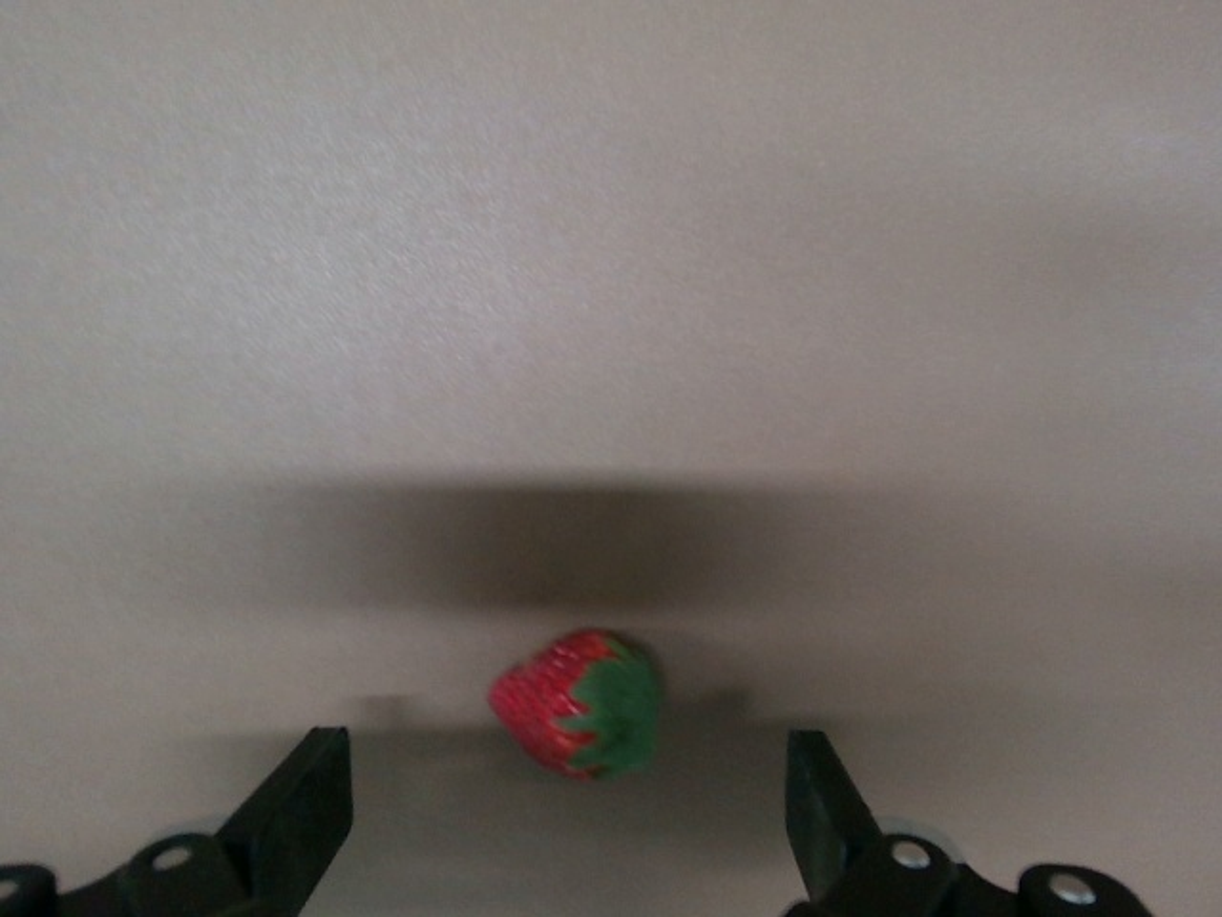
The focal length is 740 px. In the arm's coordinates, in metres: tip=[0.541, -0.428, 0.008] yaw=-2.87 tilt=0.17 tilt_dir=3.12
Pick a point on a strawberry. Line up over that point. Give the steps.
Strawberry: at (579, 705)
Going straight down, the gripper lands at: (570, 746)
Offset right in the picture ~ 0.002 m
Offset up in the picture ~ 0.010 m
Picture right, in the arm's axes = (cos(yaw), sin(yaw)) = (cos(-2.87), sin(-2.87)) = (-0.963, -0.268)
Picture up, in the arm's axes = (-sin(yaw), cos(yaw)) = (0.268, -0.963)
Move = offset right * picture right + offset up * picture up = 0.002 * (-0.963, -0.268) + 0.010 * (0.268, -0.963) = (0.001, -0.010) m
Target = tip + move = (0.541, -0.428) + (0.001, -0.010) = (0.542, -0.438) m
Length of the move = sqrt(0.001**2 + (-0.010)**2) = 0.010 m
Lined up before moving (within 0.02 m)? 0.010 < 0.02, so yes
